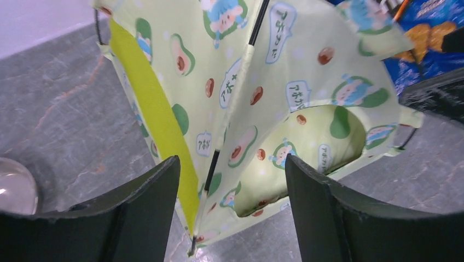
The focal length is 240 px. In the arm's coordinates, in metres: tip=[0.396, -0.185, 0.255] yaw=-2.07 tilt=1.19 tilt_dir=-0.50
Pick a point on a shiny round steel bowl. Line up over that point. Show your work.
Shiny round steel bowl: at (18, 186)
Spot straight below the gripper: (232, 178)
Error right in the picture: about -0.334 m
Error up in the picture: about 0.000 m
Picture right, in the arm's axes = (cos(yaw), sin(yaw)) = (cos(-2.07), sin(-2.07)) = (-0.479, -0.878)
Picture up, in the arm's axes = (-sin(yaw), cos(yaw)) = (0.878, -0.479)
Move = error right * picture right + error up * picture up = -0.334 * (-0.479, -0.878) + 0.000 * (0.878, -0.479) = (0.160, 0.293) m
New position = tip + move = (0.396, -0.185) + (0.160, 0.293) = (0.556, 0.108) m
Length of the move = sqrt(0.160^2 + 0.293^2) = 0.334 m
Lined up before the move (within 0.02 m)? 0.334 >= 0.02, so no
